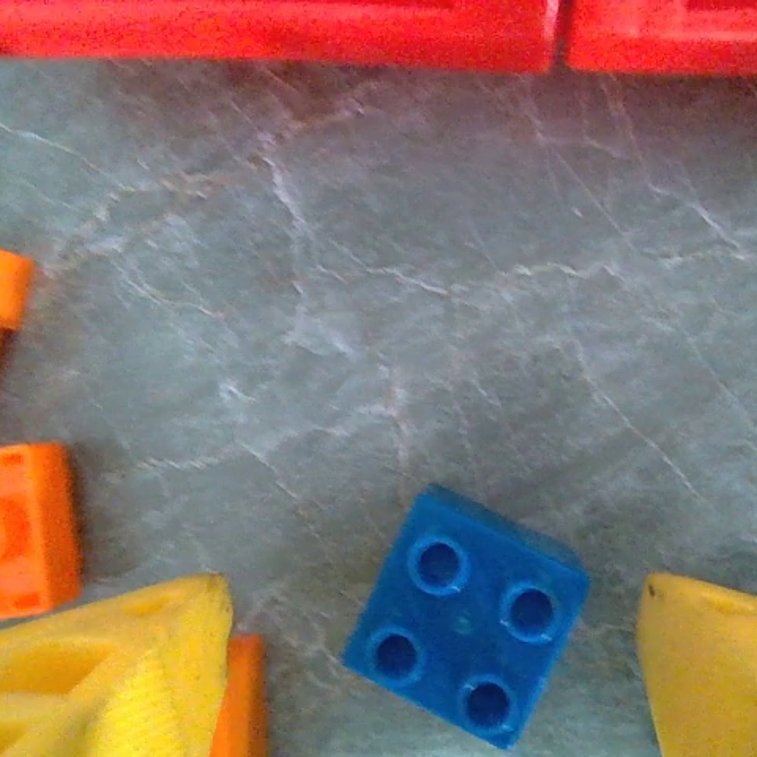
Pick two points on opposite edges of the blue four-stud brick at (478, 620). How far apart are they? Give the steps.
Real span ≈ 3.1 cm
Edge pixels: (379, 572), (558, 659)
Span in pixels = sqrt((558 - 379)^2 + (659 - 572)^2) = 199 px
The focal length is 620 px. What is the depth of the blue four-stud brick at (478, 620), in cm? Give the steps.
Distance from the camera = focal length * real span / span in pixels = 620 * 3.1 / 199 = 9.7 cm
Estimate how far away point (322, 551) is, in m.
0.123
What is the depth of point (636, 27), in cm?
8.9
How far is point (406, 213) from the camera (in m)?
0.125
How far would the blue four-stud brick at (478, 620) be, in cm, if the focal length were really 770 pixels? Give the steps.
Distance from the camera = focal length * real span / span in pixels = 770 * 3.1 / 199 = 12.0 cm
